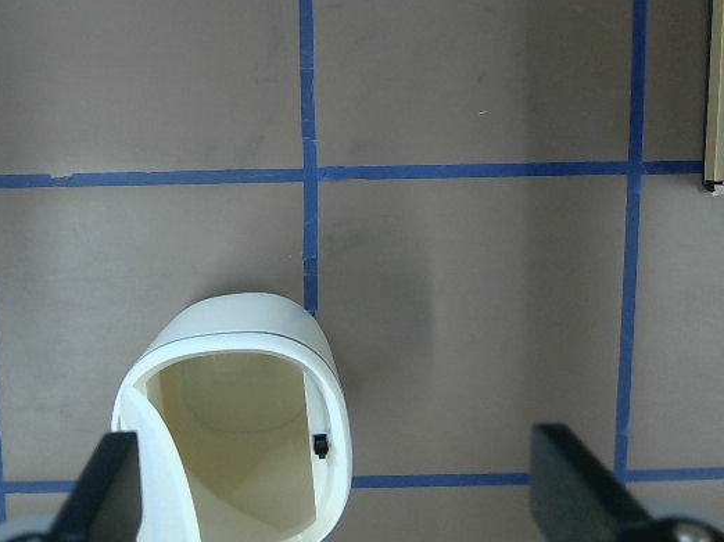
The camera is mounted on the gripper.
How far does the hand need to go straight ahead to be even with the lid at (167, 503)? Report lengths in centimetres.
17.6cm.

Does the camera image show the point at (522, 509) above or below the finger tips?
Below.

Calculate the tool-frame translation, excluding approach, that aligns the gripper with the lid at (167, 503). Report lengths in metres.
0.075m to the left, 0.117m down.

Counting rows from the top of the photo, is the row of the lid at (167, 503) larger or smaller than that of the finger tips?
Larger.

